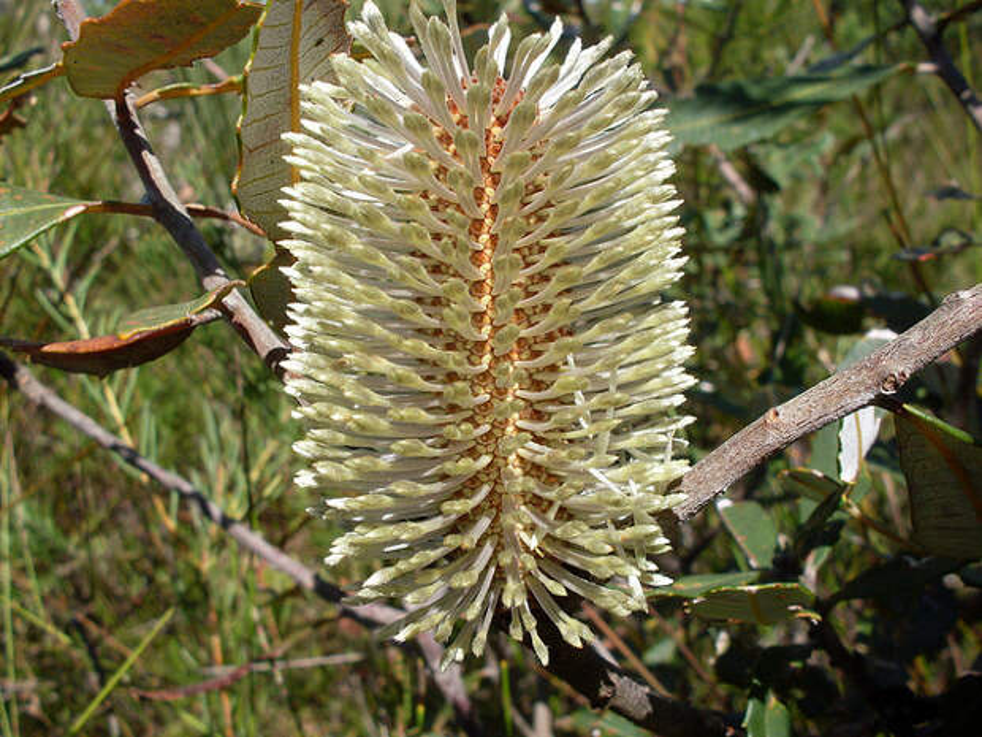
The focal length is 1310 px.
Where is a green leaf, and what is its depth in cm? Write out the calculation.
Position in the image: (762, 105)
Edges: (669, 127), (898, 68)
Apparent size = √((898 - 669)² + (127 - 68)²) = 236 px
Actual size ≈ 6.0 cm
Distance = focal length × actual size / apparent size = 1310 × 6.0 / 236 = 33.3 cm
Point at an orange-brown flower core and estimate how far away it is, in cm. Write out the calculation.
Position in the image: (496, 322)
Edges: (496, 81), (499, 512)
Apparent size = √((499 - 496)² + (512 - 81)²) = 431 px
Actual size ≈ 7.4 cm
Distance = focal length × actual size / apparent size = 1310 × 7.4 / 431 = 22.5 cm
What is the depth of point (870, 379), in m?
0.209
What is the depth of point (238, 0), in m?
0.222
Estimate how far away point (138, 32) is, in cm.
22.3
